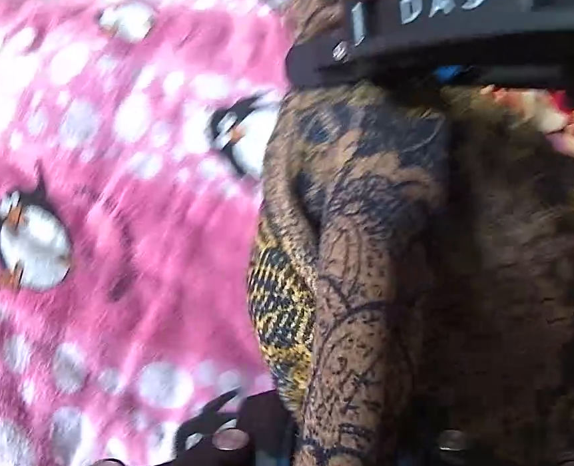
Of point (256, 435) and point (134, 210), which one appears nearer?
point (256, 435)

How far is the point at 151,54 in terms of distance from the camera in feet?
0.590

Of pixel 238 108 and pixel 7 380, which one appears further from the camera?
pixel 238 108

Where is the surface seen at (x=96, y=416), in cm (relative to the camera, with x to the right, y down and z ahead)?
(-6.4, 5.7, 11.3)

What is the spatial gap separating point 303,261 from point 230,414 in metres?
0.068

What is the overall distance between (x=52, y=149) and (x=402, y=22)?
144 mm

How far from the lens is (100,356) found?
123 mm

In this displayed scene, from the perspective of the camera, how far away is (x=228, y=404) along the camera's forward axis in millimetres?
137

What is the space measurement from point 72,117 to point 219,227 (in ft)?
0.273

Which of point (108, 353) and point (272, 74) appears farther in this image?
point (272, 74)

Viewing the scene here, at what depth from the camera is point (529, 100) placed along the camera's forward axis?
308 millimetres

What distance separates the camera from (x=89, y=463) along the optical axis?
0.342 feet

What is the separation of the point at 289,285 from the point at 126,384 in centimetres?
6.8

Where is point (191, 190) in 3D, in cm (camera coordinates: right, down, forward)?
(-4.1, -1.8, 17.1)

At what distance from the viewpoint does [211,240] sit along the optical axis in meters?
0.167

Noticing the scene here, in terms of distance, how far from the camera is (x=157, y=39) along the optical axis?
0.607 ft

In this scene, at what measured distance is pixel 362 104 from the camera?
10.0cm
